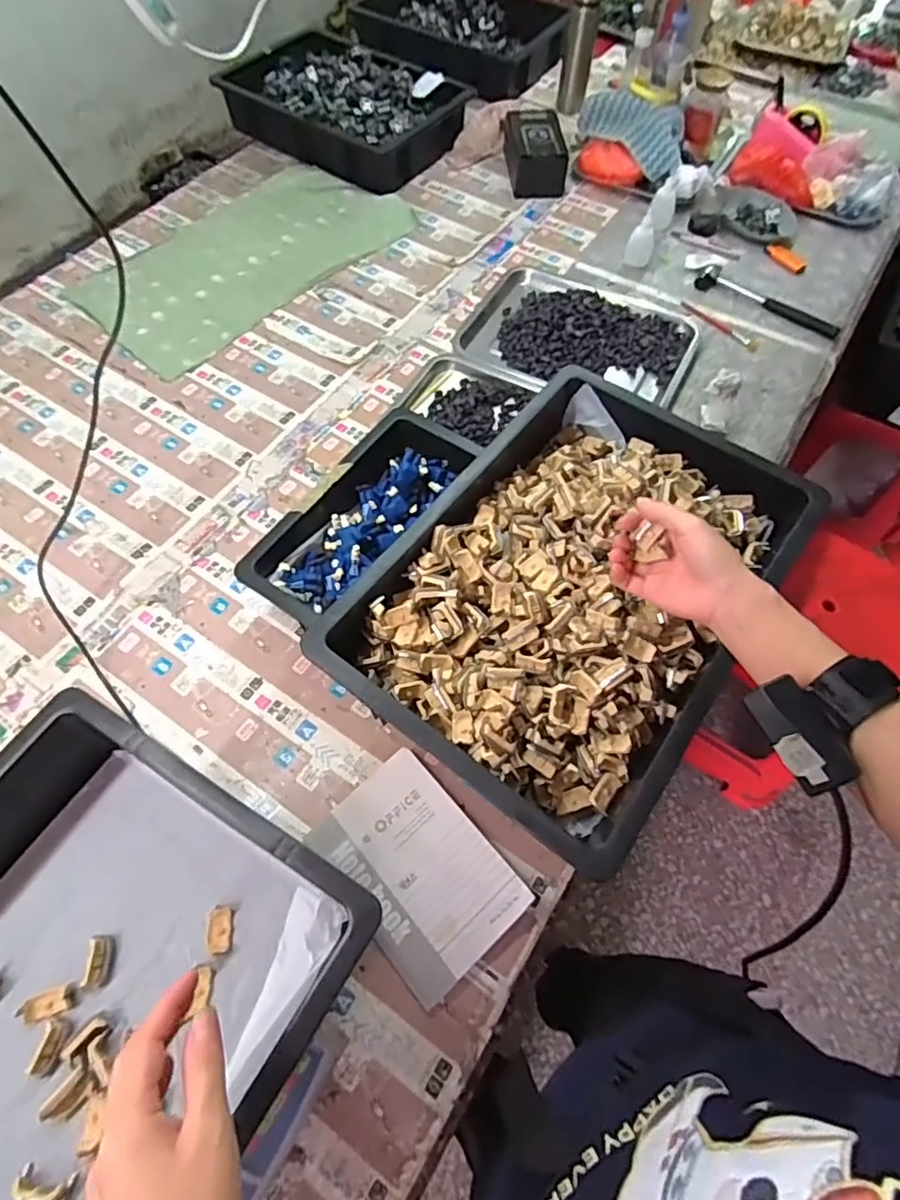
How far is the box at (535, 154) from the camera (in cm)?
118.7
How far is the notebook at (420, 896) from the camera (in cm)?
58.7
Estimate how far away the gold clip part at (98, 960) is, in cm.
45.3
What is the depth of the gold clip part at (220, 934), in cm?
46.5
